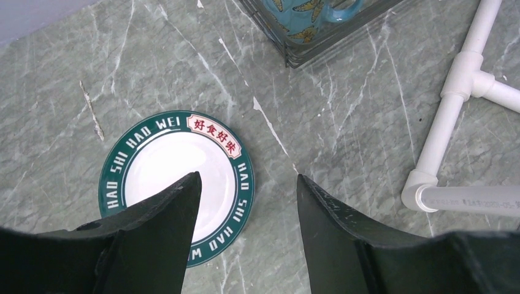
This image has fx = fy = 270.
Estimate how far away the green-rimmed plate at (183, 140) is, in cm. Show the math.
True span ≈ 19.8 cm
Edges: (116, 143), (246, 219)
Span in pixels = √((246 − 116)² + (219 − 143)²) = 151 px
Depth = focal length × true span / span in pixels = 270 × 19.8 / 151 = 35.4 cm
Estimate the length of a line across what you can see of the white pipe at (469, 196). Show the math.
True span ≈ 2.3 cm
Edges: (469, 186), (469, 211)
Span in pixels = 211 − 186 = 25 px
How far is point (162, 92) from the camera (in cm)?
39.7
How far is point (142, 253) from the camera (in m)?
0.075
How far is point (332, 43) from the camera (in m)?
0.386
